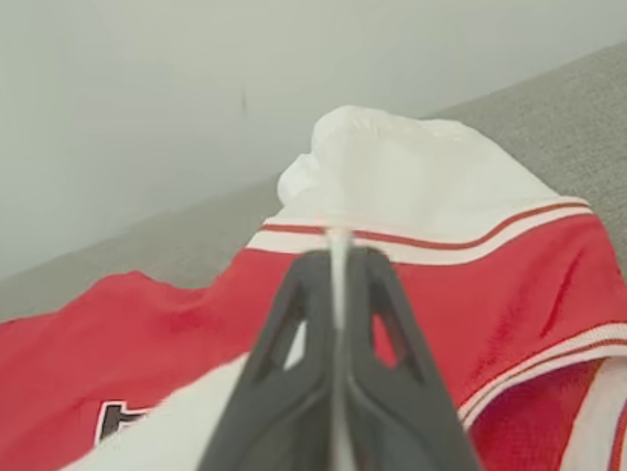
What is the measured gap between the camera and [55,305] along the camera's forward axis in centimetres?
45.1

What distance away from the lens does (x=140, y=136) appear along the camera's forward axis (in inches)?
25.14

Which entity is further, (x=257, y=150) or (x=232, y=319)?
(x=257, y=150)

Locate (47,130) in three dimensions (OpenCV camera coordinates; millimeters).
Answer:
(-223, -89, 647)

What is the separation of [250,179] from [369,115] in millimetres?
300

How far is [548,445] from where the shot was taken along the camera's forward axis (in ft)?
0.659

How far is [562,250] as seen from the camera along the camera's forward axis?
0.256 meters

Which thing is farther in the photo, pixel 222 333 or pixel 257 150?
pixel 257 150

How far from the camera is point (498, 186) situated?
0.311 meters

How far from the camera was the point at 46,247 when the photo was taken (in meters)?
0.709

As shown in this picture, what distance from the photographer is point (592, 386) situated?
211mm

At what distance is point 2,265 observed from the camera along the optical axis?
2.383 feet

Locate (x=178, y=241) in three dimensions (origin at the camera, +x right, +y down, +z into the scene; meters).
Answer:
(-0.080, 0.004, 0.453)

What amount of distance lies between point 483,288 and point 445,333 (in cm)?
2.4

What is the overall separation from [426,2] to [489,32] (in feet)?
0.174

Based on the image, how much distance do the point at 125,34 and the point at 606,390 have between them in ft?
1.626

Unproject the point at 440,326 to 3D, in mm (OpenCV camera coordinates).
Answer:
(44, 31, 248)

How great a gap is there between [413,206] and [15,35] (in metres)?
0.431

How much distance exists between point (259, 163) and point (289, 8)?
0.133 metres

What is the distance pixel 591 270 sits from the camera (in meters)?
0.242
